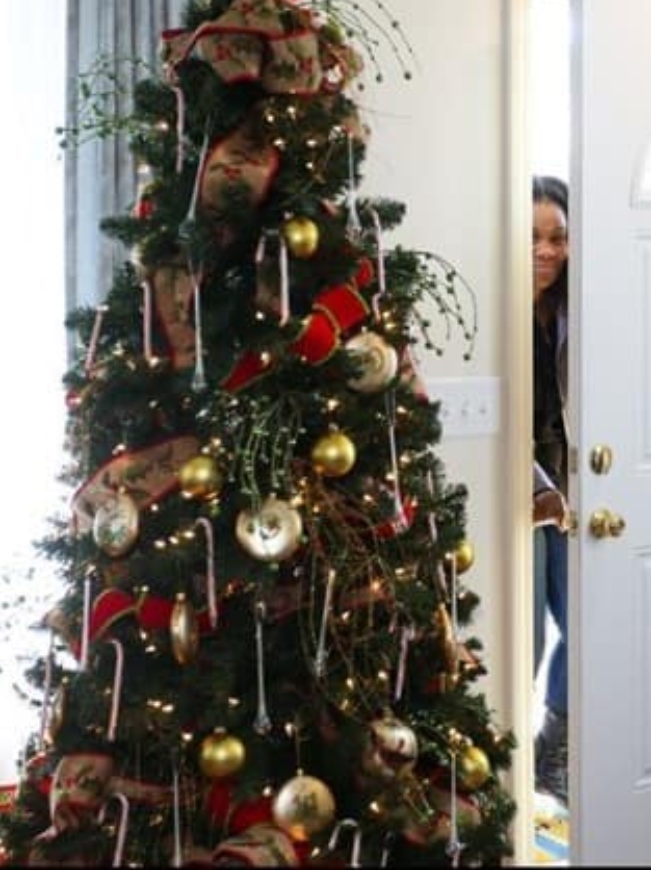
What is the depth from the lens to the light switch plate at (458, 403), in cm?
347.9
